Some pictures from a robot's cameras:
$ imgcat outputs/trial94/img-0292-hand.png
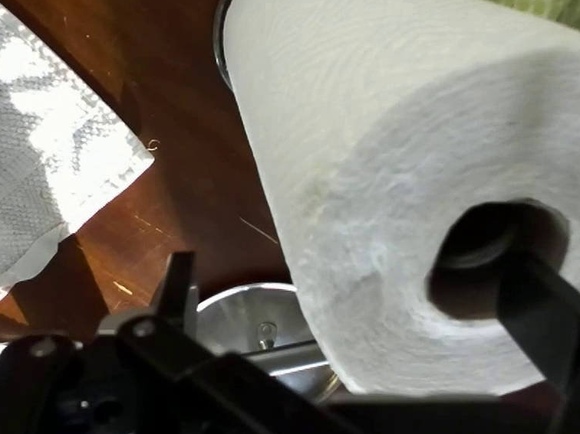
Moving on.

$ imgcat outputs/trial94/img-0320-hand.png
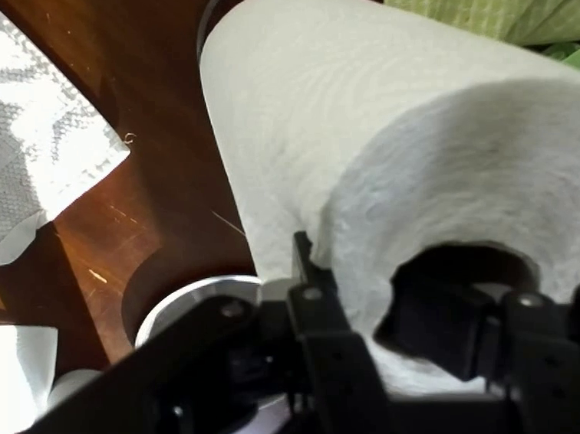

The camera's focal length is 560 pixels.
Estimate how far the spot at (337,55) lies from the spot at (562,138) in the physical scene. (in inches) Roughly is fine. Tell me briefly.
About 3 inches, straight-line.
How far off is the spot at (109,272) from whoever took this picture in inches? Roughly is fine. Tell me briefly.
Somewhere near 20 inches.
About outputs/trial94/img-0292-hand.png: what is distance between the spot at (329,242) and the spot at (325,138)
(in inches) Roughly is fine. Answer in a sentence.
That's roughly 1 inch.
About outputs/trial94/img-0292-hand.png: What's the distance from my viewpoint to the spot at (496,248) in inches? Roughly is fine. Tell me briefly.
About 7 inches.
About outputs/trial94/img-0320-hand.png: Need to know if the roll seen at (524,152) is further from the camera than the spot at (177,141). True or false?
False.
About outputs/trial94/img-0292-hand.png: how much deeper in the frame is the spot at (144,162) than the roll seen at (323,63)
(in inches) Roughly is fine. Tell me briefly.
Just about 10 inches.
